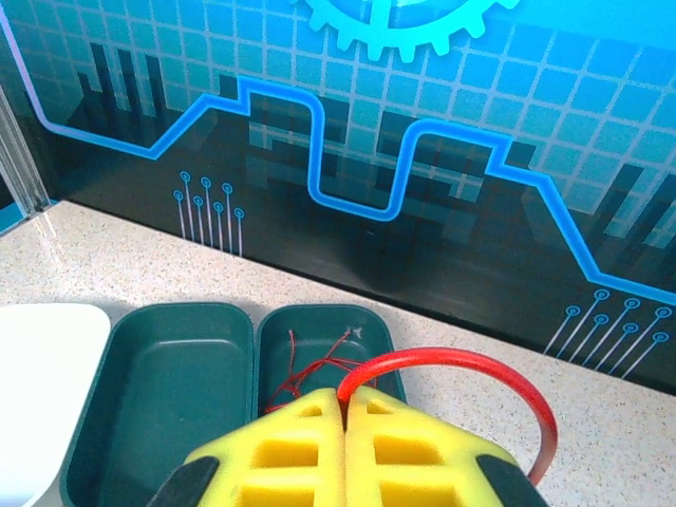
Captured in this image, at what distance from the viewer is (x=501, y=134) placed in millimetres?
452

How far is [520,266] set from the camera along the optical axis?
54.1 cm

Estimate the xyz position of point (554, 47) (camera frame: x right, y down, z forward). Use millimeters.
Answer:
(204, -200, 389)

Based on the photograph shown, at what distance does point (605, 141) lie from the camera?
42.1 centimetres

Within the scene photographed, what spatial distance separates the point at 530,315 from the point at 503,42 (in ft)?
1.18

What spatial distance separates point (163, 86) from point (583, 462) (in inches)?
28.03

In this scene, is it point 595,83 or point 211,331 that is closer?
point 595,83

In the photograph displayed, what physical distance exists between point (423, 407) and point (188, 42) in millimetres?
538

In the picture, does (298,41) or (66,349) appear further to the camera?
(66,349)

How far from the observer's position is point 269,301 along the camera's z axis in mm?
627

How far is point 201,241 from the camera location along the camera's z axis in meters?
0.71

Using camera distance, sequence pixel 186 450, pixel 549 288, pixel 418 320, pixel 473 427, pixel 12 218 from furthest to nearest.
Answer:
pixel 12 218
pixel 418 320
pixel 549 288
pixel 473 427
pixel 186 450

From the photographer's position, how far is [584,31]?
37.4cm

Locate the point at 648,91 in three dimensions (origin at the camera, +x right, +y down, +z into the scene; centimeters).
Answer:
(29.0, -15.7, 38.5)

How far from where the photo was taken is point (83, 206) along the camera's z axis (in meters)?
0.76

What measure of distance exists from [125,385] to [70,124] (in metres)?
0.43

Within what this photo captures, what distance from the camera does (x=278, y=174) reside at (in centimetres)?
57.9

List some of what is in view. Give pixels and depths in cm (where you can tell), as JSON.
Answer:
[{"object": "red cable", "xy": [454, 358]}, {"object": "teal tray", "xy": [297, 329], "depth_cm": 55.5}]
